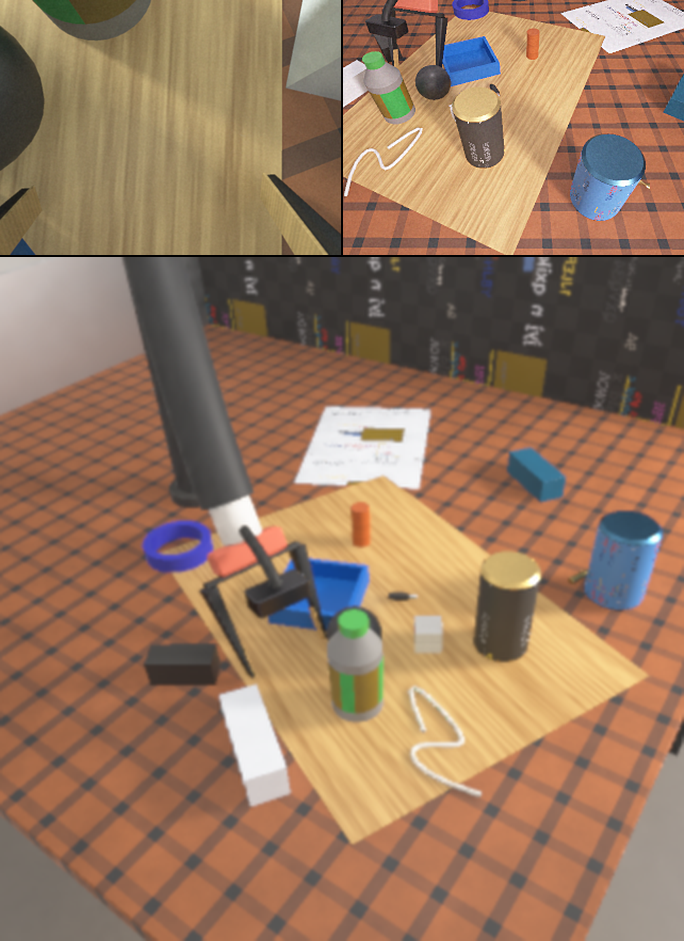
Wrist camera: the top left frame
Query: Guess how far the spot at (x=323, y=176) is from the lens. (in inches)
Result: Depth: 4.2 inches.
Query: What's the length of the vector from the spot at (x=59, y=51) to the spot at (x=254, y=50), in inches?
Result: Just about 3.9 inches.
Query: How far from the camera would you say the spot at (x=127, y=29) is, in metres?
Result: It's roughly 0.114 metres from the lens.
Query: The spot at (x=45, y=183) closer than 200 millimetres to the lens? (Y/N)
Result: Y.
